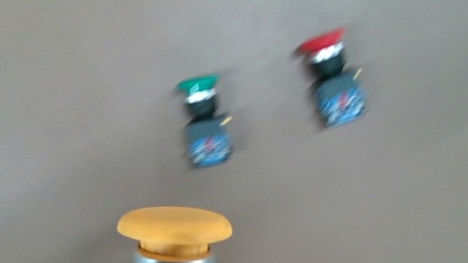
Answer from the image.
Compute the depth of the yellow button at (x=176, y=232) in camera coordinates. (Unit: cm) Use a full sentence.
The yellow button at (x=176, y=232) sits 14.0 cm from the camera.
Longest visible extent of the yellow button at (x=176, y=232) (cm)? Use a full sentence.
In real life, the yellow button at (x=176, y=232) is about 3.9 cm long.
